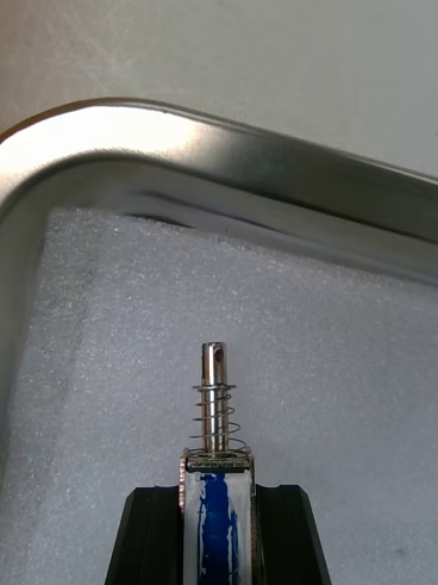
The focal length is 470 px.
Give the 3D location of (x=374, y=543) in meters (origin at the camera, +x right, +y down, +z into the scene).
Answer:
(0.042, 0.068, 0.127)

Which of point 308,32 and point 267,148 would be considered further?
point 308,32

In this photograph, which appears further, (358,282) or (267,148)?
(358,282)

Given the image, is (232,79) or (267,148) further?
(232,79)

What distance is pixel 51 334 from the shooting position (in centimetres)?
11.7

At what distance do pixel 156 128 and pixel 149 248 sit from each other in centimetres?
3.6

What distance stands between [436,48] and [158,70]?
7.0 cm

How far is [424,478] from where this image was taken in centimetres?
12.5

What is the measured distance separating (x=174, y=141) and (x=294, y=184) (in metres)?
0.024

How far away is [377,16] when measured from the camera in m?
0.114

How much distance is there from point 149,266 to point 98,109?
0.042m

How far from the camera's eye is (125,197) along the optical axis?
0.347 ft

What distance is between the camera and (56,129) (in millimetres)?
87

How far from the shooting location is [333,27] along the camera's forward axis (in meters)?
0.114

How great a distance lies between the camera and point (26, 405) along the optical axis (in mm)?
118

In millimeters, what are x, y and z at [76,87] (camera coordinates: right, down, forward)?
(-35, -51, 115)

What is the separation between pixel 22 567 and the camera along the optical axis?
126 mm

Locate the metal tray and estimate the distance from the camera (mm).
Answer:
(304, 167), 89 mm
